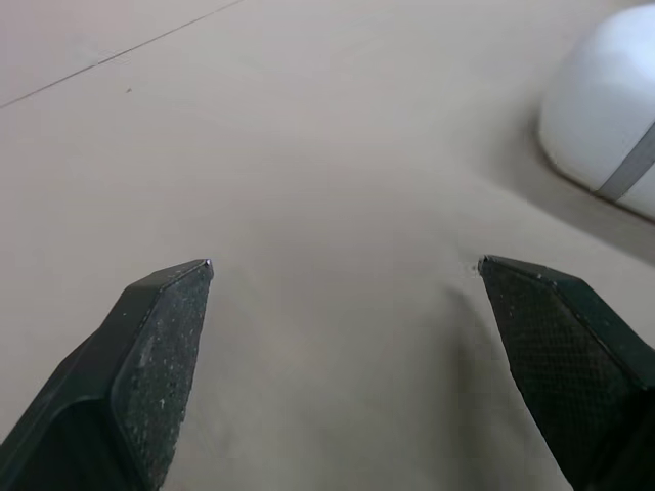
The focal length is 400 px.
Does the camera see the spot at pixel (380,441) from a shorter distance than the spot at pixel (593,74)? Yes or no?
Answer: yes
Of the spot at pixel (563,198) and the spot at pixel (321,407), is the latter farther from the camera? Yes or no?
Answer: no
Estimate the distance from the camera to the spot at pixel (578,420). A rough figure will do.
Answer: roughly 65 mm
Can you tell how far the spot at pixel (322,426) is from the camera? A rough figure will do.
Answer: roughly 95 mm
